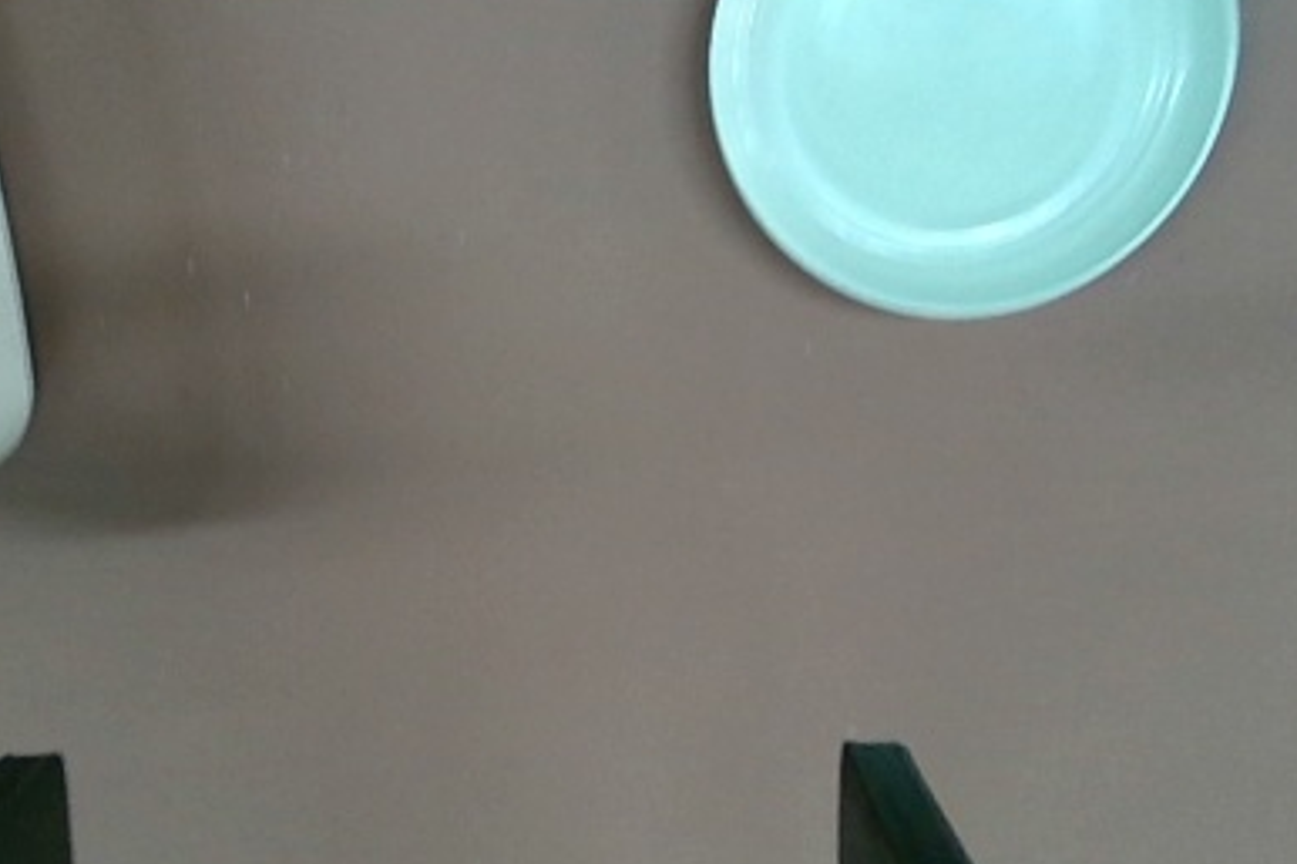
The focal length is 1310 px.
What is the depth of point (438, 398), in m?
0.557
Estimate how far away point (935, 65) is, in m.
0.509
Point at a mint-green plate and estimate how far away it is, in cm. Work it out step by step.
Pixel: (979, 1)
Edge pixels: (710, 50), (1234, 50)
Size in pixels = 1234 - 710 = 524 px
Physical size: about 20.0 cm
Depth = focal length * physical size / size in pixels = 1310 * 20.0 / 524 = 50.0 cm
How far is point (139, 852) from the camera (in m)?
0.618
